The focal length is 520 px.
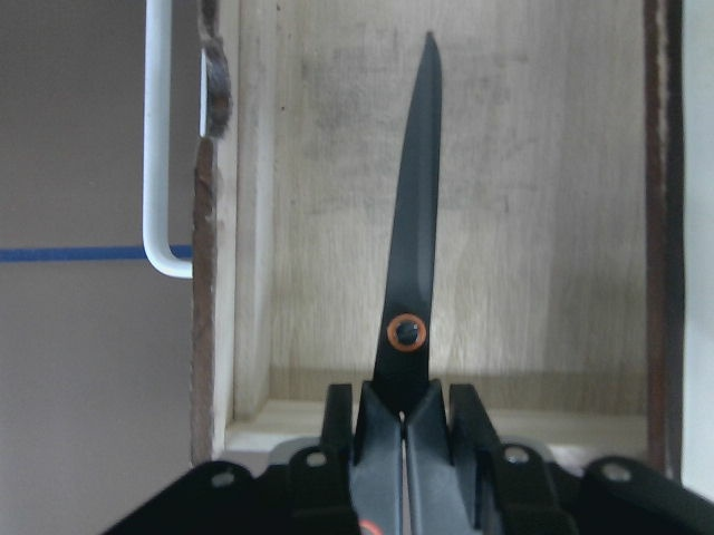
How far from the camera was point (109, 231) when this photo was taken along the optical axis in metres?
0.38

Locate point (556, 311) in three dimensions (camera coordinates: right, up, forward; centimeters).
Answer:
(10.5, -2.5, 27.9)

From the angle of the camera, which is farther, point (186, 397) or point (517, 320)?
point (186, 397)

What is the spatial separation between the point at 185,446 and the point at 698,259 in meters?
0.35

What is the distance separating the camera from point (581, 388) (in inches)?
11.06

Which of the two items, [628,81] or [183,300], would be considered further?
[183,300]

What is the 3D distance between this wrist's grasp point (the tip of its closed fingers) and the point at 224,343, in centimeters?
10.8

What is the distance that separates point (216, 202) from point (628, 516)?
0.598 feet

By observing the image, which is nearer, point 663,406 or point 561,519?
point 561,519

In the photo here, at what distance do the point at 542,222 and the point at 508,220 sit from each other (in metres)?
0.02

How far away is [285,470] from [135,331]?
0.996 ft

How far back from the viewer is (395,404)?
5.81 inches

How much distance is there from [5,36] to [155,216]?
25.1 centimetres

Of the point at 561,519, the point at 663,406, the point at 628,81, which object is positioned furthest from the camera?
the point at 628,81

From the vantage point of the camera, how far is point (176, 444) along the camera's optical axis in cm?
38.5

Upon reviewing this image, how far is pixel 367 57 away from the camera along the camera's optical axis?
0.908 ft

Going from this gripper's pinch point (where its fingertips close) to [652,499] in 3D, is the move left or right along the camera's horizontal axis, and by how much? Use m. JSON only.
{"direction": "right", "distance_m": 0.043}

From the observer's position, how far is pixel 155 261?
24.9 centimetres

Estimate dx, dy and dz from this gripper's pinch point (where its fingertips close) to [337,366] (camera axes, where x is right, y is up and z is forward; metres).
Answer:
(-0.025, 0.004, 0.122)

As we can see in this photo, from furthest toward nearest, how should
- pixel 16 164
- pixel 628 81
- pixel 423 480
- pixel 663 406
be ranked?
pixel 16 164 > pixel 628 81 > pixel 663 406 > pixel 423 480

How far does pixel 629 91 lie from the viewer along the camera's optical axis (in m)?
0.27

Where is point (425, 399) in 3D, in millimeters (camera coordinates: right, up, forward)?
(18, -38, 145)

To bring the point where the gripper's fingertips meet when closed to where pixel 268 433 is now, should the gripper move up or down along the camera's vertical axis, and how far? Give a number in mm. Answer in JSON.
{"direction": "down", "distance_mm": 20}

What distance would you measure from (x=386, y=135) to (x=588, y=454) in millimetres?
186

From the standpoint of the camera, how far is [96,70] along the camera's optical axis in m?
0.38

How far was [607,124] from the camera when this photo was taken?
274mm

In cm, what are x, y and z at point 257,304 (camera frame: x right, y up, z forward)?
(-5.2, -1.9, 25.8)
